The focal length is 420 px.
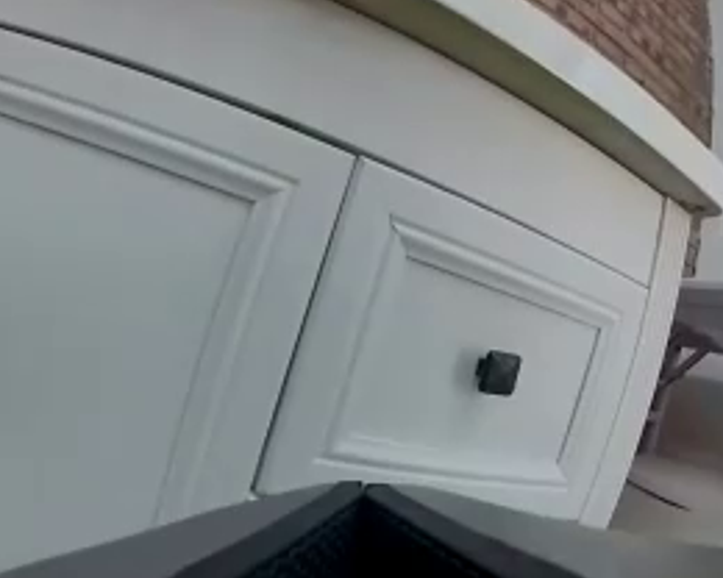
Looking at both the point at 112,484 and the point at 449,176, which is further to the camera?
the point at 449,176

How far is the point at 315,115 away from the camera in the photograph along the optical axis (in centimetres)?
24.6

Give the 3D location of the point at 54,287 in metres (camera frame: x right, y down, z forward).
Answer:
(-0.173, 0.000, 0.204)

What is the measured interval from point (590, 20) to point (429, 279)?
110.3 cm

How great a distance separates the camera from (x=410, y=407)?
0.281m

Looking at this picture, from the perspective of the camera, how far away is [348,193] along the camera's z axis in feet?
0.836

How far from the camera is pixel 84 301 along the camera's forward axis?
211 millimetres

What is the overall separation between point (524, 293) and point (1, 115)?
0.364m

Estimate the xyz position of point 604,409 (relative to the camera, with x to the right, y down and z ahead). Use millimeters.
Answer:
(216, 108, 339)

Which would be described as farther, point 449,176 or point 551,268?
point 551,268

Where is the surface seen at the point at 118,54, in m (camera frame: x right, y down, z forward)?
(-0.142, -0.138, 0.205)

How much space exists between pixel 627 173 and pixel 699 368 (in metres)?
1.000

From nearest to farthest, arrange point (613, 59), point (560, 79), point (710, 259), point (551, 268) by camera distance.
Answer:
point (560, 79) < point (551, 268) < point (613, 59) < point (710, 259)

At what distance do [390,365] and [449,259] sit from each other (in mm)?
81

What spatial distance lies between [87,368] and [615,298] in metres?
0.398

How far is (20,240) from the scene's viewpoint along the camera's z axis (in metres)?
0.196

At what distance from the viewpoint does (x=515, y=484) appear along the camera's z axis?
1.025 ft

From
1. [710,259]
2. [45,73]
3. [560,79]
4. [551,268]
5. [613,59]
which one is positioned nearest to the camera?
[45,73]

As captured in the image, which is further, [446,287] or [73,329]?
[446,287]

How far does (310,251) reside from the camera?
0.250m

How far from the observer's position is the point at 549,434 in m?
0.324

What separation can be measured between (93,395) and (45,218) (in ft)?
0.347

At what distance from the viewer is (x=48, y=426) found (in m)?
0.206
